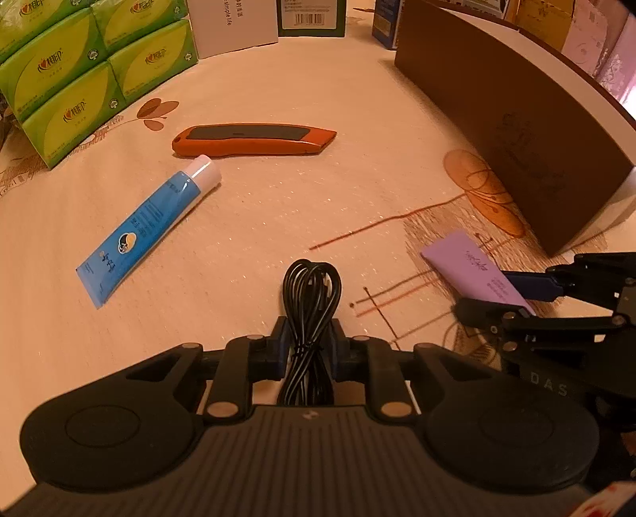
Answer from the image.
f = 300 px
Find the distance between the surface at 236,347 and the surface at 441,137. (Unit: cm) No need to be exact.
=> 28
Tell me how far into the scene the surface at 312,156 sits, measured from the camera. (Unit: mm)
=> 245
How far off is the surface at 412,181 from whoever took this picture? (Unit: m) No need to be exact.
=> 0.23
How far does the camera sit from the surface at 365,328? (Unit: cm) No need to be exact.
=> 17
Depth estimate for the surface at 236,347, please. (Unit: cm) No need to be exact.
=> 10
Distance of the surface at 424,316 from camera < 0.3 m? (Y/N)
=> Y
